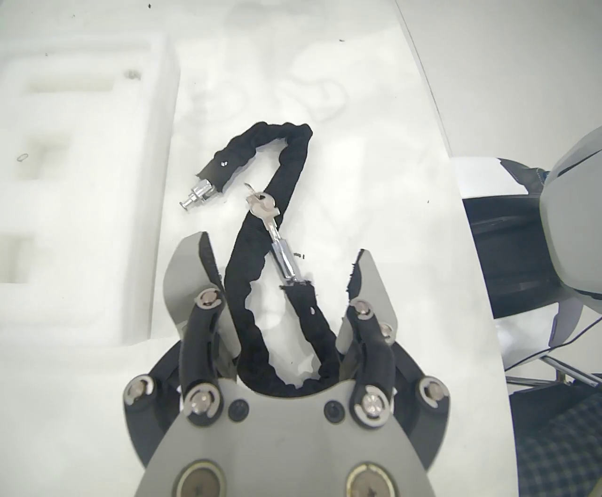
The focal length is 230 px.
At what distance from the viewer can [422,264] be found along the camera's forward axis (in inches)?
9.40

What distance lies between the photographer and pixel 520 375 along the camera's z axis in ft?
1.75

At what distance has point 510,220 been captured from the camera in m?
0.56

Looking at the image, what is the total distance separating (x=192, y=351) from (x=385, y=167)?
0.27 metres

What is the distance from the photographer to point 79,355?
0.18 m

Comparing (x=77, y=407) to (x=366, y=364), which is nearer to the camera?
(x=366, y=364)

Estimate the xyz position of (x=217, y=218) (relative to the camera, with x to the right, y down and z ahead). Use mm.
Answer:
(-70, -34, 223)

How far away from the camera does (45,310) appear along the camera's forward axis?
0.16 m

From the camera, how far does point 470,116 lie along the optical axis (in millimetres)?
1121

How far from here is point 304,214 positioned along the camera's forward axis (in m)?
0.24

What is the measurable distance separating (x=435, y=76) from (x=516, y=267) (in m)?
1.18

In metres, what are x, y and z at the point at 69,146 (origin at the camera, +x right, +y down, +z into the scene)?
(-0.199, -0.097, 0.190)

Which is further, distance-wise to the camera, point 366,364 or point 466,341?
point 466,341

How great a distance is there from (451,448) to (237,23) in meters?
0.55

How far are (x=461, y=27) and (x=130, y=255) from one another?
85.84 inches

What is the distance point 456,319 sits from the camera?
23.0cm

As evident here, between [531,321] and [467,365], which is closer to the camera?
[467,365]
